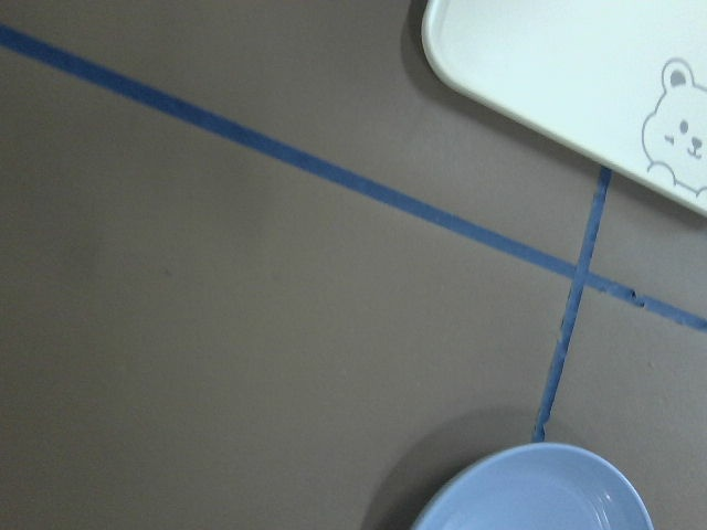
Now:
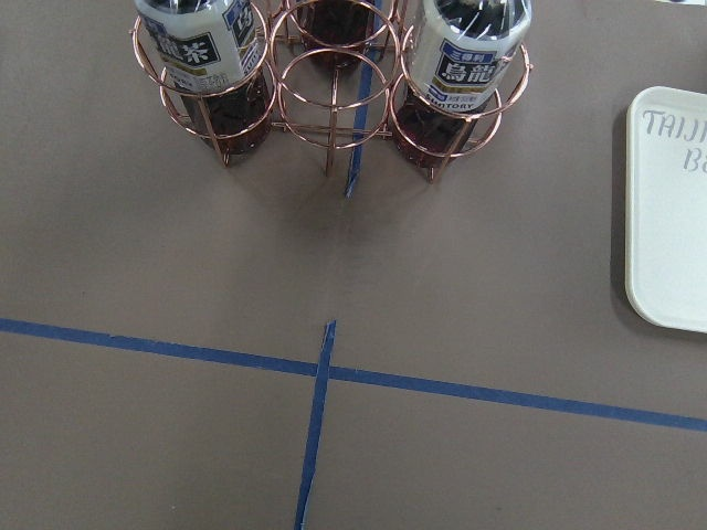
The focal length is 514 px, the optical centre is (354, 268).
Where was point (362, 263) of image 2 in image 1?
out of view
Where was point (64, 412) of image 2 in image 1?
out of view
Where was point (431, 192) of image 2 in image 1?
out of view
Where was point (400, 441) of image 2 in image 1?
[17, 138]
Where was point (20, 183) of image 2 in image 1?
out of view
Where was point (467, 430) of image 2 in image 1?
[137, 149]
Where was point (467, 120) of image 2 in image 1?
out of view
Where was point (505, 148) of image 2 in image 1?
out of view
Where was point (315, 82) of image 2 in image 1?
out of view
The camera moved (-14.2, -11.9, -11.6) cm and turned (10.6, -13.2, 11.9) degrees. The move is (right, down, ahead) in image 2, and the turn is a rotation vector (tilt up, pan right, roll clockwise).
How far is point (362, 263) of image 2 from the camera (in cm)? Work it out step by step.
Match in image 1: out of view, so can't triangulate
Depth ≈ 42.8 cm
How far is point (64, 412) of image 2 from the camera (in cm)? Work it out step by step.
Match in image 1: out of view, so can't triangulate
Depth ≈ 38.9 cm
